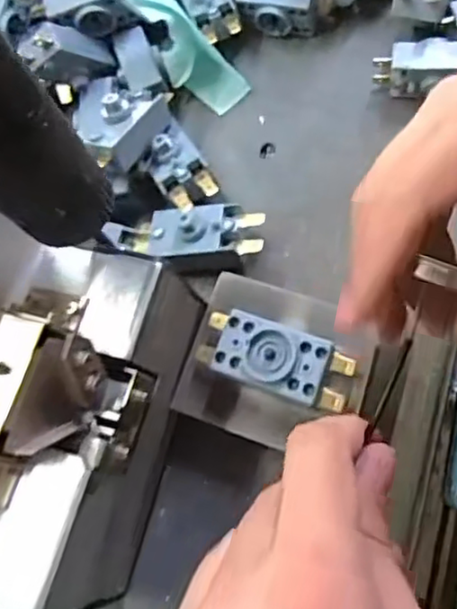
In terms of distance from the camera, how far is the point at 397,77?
31.4cm

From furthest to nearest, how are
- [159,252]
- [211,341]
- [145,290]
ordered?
[159,252]
[211,341]
[145,290]

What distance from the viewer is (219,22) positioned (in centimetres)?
34.5

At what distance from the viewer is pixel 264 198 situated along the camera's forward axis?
337 millimetres

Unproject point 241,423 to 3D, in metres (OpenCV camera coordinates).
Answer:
(0.007, 0.048, 0.282)

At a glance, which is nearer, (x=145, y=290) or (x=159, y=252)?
(x=145, y=290)

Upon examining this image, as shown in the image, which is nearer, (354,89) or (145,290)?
(145,290)

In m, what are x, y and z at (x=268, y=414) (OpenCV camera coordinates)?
(0.018, 0.044, 0.278)

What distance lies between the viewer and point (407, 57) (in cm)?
30.6

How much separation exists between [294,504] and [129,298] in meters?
0.112

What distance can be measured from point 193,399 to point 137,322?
0.191 feet

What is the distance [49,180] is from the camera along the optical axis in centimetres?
19.2

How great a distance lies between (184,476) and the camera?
30.9 cm

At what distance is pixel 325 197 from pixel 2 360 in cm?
18.1

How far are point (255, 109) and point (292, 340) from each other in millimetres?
154

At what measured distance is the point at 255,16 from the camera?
34.8 cm

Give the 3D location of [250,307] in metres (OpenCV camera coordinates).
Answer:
(0.011, -0.001, 0.298)

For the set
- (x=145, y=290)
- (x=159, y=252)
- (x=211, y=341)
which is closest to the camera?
(x=145, y=290)

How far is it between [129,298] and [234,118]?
15.3 centimetres

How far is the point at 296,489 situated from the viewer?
0.171 metres

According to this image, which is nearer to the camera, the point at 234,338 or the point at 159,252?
the point at 234,338

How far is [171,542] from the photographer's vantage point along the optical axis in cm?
30.1

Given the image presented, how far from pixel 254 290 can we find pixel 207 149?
0.333 feet
